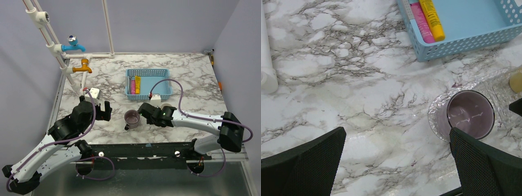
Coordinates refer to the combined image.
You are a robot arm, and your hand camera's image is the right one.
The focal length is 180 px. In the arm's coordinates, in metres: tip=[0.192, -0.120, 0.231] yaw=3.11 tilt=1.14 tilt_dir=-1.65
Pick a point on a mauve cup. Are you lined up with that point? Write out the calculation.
Mauve cup: pixel (470, 114)
Going straight down, the gripper lands at: (389, 146)
Offset right in the image ≈ 0.168 m
Offset up in the image ≈ 0.067 m
Image right, in the arm's axes = (cos(yaw), sin(yaw)) = (cos(3.11), sin(3.11)) = (-1.000, 0.032)
Image up, in the arm's axes = (-sin(yaw), cos(yaw)) = (-0.032, -1.000)
Move = offset right × image right + offset up × image up = 0.168 × (-1.000, 0.032) + 0.067 × (-0.032, -1.000) = (-0.170, -0.062) m
New position = tip + move = (0.192, -0.120) + (-0.170, -0.062) = (0.022, -0.182) m
Distance to move = √((-0.170)² + (-0.062)²) = 0.181 m
Lined up (within 0.02 m)? 0.181 ≥ 0.02, so no
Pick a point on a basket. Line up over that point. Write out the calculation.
Basket: pixel (475, 27)
Going straight down, the gripper lands at: (389, 146)
Offset right in the image ≈ 0.215 m
Offset up in the image ≈ 0.307 m
Image right, in the arm's axes = (cos(yaw), sin(yaw)) = (cos(3.11), sin(3.11)) = (-1.000, 0.032)
Image up, in the arm's axes = (-sin(yaw), cos(yaw)) = (-0.032, -1.000)
Move = offset right × image right + offset up × image up = 0.215 × (-1.000, 0.032) + 0.307 × (-0.032, -1.000) = (-0.225, -0.300) m
New position = tip + move = (0.192, -0.120) + (-0.225, -0.300) = (-0.033, -0.420) m
Distance to move = √((-0.225)² + (-0.300)²) = 0.375 m
Lined up before moving (within 0.02 m)? 0.375 ≥ 0.02, so no
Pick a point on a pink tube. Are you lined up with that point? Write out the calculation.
Pink tube: pixel (421, 23)
Going straight down, the gripper lands at: (389, 146)
Offset right in the image ≈ 0.067 m
Offset up in the image ≈ 0.282 m
Image right, in the arm's axes = (cos(yaw), sin(yaw)) = (cos(3.11), sin(3.11)) = (-1.000, 0.032)
Image up, in the arm's axes = (-sin(yaw), cos(yaw)) = (-0.032, -1.000)
Move = offset right × image right + offset up × image up = 0.067 × (-1.000, 0.032) + 0.282 × (-0.032, -1.000) = (-0.076, -0.280) m
New position = tip + move = (0.192, -0.120) + (-0.076, -0.280) = (0.116, -0.400) m
Distance to move = √((-0.076)² + (-0.280)²) = 0.290 m
Lined up (within 0.02 m)? 0.290 ≥ 0.02, so no
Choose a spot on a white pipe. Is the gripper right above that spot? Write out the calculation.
White pipe: pixel (267, 67)
Going straight down, the gripper lands at: (389, 146)
Offset right in the image ≈ -0.246 m
Offset up in the image ≈ 0.148 m
Image right, in the arm's axes = (cos(yaw), sin(yaw)) = (cos(3.11), sin(3.11)) = (-1.000, 0.032)
Image up, in the arm's axes = (-sin(yaw), cos(yaw)) = (-0.032, -1.000)
Move = offset right × image right + offset up × image up = -0.246 × (-1.000, 0.032) + 0.148 × (-0.032, -1.000) = (0.241, -0.156) m
New position = tip + move = (0.192, -0.120) + (0.241, -0.156) = (0.433, -0.276) m
Distance to move = √(0.241² + (-0.156)²) = 0.287 m
Lined up (within 0.02 m)? 0.287 ≥ 0.02, so no
